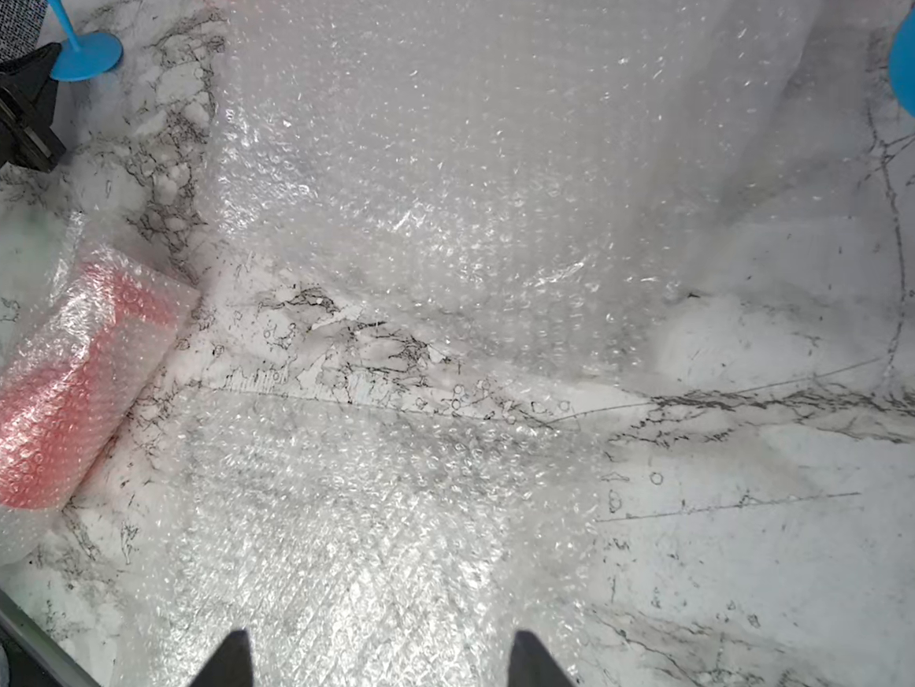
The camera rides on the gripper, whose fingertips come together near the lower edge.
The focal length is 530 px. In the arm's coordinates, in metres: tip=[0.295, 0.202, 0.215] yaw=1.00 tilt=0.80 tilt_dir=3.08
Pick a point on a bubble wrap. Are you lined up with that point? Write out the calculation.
Bubble wrap: pixel (15, 460)
Where the gripper would land if it went straight down: (560, 556)
Gap right in the picture ≈ -0.371 m
Gap up in the picture ≈ 0.047 m
Picture right, in the arm's axes = (cos(yaw), sin(yaw)) = (cos(1.00), sin(1.00)) = (0.540, 0.841)
Picture up, in the arm's axes = (-sin(yaw), cos(yaw)) = (-0.841, 0.540)
Move = gap right * picture right + gap up * picture up = -0.371 * (0.540, 0.841) + 0.047 * (-0.841, 0.540) = (-0.240, -0.287) m
Goal = tip + move = (0.295, 0.202) + (-0.240, -0.287) = (0.055, -0.085) m
Length of the move = sqrt((-0.240)^2 + (-0.287)^2) = 0.374 m
Lined up (within 0.02 m)? 0.374 >= 0.02, so no
